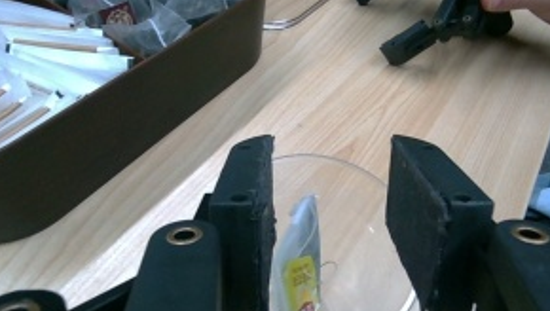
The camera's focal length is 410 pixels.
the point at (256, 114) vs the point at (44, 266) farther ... point at (256, 114)
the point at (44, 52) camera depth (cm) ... 24
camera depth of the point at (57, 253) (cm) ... 22
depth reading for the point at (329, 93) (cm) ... 32
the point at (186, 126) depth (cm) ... 28
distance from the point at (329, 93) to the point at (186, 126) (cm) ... 11
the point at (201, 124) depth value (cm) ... 29
